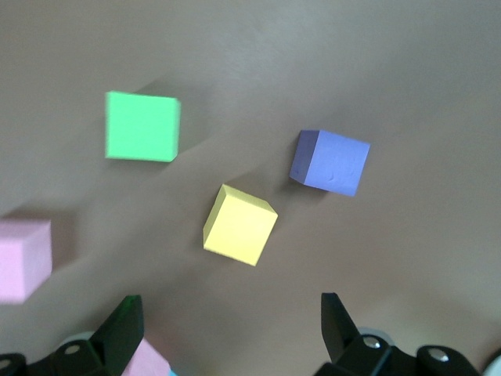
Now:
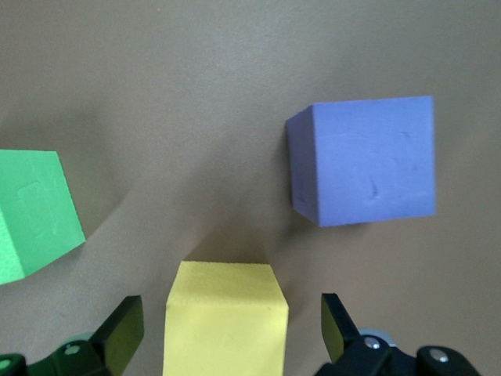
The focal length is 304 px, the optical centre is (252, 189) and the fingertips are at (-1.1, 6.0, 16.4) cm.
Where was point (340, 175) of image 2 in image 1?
[320, 165]
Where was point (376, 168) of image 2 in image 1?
[336, 167]
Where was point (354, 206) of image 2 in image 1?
[321, 181]
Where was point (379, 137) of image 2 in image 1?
[342, 154]
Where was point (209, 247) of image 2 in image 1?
[239, 181]
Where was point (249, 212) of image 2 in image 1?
[265, 171]
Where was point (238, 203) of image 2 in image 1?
[261, 165]
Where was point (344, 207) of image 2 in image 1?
[316, 179]
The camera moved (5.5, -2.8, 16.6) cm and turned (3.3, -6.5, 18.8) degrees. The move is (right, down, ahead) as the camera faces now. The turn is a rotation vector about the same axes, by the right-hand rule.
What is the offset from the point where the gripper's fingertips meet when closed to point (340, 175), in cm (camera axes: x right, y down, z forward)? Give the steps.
Match in image 1: (320, 165)
Lens distortion: small
With the camera's turn undone = (320, 165) rotated by (-3.3, 6.5, -18.8) degrees = (347, 155)
Disparity in y = 155 - 175 = -20 px
Pixels from centre = 155 - 189 = -34 px
Depth = (focal length * move down - pixels from centre * move ahead) / disparity = (304 * (-2.8) - (-34) * 16.6) / (-20) = (-851.2 - (-564.4)) / (-20) = -286.8 / (-20) = 14.3 cm
Right of the camera = (x - centre x) * depth / focal length = (340 - 252) * 14.3 / 304 = 4.1 cm
Down from the camera = (y - centre y) * depth / focal length = (175 - 189) * 14.3 / 304 = -0.7 cm
Offset = (right, down, depth) - fingertips = (4.1, -0.7, 14.3) - (-1.1, 6.0, 16.4) = (5.2, -6.7, -2.1) cm
Between the fingers? no
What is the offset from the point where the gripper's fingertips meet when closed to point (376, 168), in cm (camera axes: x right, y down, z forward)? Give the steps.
Match in image 1: (336, 167)
Lens distortion: small, but the point shifts too little to triangulate reliably
Depth by eye: about 14.6 cm
Right of the camera = (x - centre x) * depth / focal length = (376 - 252) * 14.6 / 304 = 6.0 cm
Down from the camera = (y - centre y) * depth / focal length = (168 - 189) * 14.6 / 304 = -1.0 cm
Offset = (right, down, depth) - fingertips = (6.0, -1.0, 14.6) - (-1.1, 6.0, 16.4) = (7.1, -7.0, -1.8) cm
Between the fingers? no
